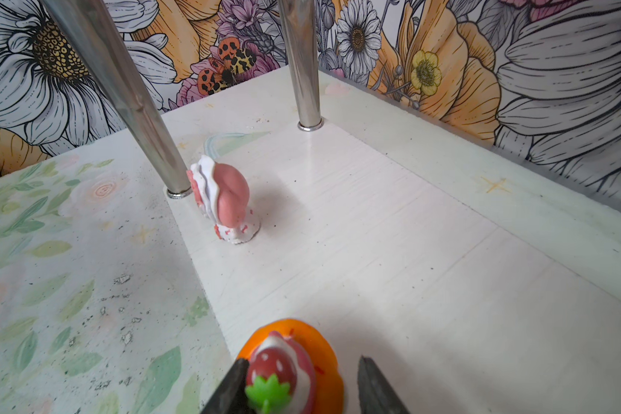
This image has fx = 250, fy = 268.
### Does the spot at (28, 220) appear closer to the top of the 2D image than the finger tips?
yes

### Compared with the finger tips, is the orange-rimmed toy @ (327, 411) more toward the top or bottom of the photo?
bottom

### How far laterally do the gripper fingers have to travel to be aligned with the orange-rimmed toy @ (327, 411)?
right by 0.4 inches

